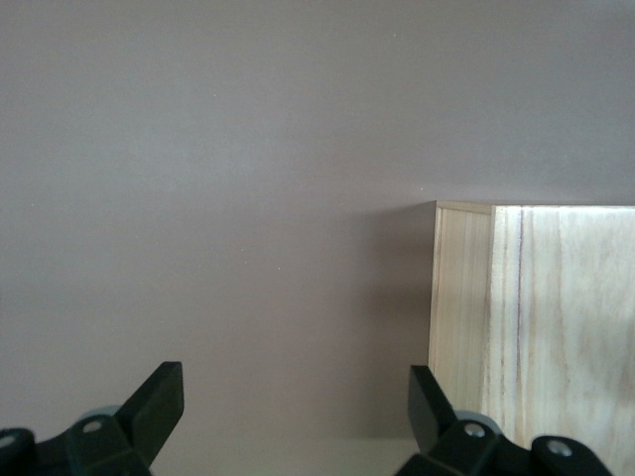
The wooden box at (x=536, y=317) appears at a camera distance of 414 millimeters.
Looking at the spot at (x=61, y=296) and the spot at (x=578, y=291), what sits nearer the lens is the spot at (x=578, y=291).
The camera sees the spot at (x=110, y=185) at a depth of 602 millimeters.
